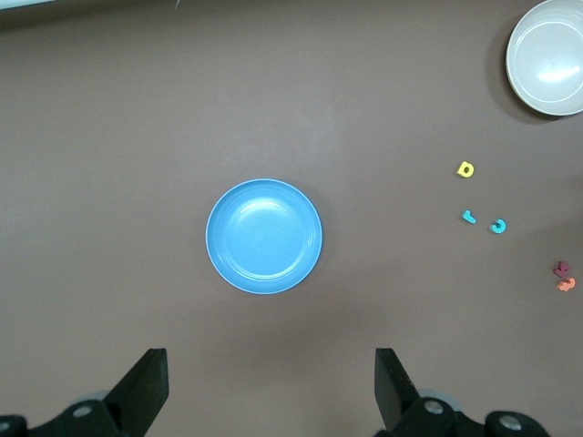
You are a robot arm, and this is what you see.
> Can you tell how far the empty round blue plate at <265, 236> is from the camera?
Roughly 62 cm.
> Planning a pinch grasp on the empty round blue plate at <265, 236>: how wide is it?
About 20 cm, judging by the image.
